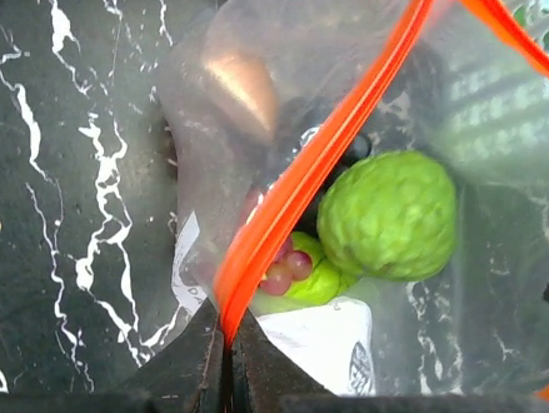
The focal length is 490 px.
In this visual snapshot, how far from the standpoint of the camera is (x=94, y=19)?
326 millimetres

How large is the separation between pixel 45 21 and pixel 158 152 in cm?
11.0

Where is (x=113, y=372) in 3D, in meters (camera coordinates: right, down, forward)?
(-0.109, 0.112, 0.317)

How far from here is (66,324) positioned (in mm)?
310

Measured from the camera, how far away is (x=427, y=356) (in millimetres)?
384

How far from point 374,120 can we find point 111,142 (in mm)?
191

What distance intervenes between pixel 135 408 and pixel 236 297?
8.1 centimetres

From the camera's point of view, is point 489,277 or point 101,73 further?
point 489,277

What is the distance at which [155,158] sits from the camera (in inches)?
13.09

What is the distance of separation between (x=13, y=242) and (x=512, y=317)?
1.254 feet

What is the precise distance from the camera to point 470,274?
0.40 meters

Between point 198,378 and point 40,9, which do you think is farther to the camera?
point 40,9

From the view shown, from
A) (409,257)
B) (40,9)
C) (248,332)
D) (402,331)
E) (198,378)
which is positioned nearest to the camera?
(198,378)

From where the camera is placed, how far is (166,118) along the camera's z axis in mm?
326

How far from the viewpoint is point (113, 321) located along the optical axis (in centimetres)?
31.9

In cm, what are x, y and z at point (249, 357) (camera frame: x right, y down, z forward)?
(-0.5, 2.9, 9.4)

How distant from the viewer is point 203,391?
3.01 inches

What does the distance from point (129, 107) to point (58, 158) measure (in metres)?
0.06

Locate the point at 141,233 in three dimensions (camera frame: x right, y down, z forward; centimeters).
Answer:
(-9.0, 1.8, 32.7)

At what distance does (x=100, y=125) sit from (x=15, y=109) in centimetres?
5.4

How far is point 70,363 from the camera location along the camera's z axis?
0.31 m

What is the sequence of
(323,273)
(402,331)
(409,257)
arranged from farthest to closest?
(402,331) > (323,273) > (409,257)

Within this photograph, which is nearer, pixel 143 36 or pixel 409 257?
pixel 409 257
